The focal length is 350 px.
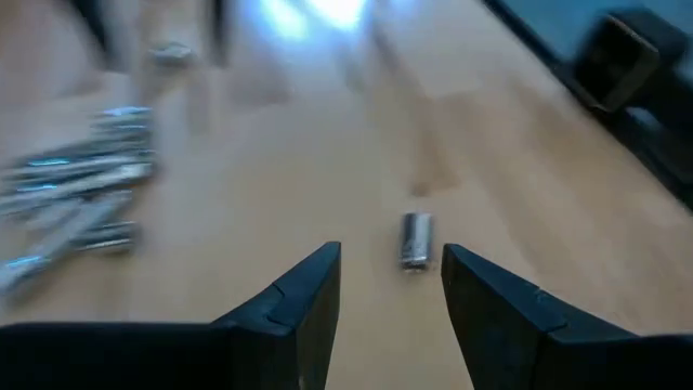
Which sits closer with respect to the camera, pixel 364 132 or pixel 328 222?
pixel 328 222

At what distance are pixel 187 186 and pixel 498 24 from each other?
27.8 centimetres

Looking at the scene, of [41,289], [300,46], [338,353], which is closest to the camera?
[338,353]

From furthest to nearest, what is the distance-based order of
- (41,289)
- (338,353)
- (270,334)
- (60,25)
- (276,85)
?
(60,25) → (276,85) → (41,289) → (338,353) → (270,334)

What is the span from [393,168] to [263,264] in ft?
0.306

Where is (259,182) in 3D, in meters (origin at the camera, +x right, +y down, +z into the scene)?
(-0.054, -0.010, 0.209)

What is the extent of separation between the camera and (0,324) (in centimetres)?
16.6

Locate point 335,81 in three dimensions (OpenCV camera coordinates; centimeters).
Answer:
(-1.1, -8.6, 25.9)

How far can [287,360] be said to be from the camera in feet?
0.182

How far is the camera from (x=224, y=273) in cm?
17.7

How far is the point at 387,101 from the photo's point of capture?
0.246m

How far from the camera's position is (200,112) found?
246 mm

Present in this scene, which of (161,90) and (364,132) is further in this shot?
(161,90)

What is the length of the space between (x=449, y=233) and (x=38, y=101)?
308 millimetres

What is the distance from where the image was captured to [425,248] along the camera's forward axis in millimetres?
179

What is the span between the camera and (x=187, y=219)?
196mm

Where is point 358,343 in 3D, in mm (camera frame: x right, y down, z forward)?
(4, 65, 157)

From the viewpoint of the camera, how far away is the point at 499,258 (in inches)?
6.98

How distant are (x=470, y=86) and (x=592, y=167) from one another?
9.6 cm

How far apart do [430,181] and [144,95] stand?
0.217 meters

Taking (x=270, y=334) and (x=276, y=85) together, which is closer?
(x=270, y=334)

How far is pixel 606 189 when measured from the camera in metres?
0.199

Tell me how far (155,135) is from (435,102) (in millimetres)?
192
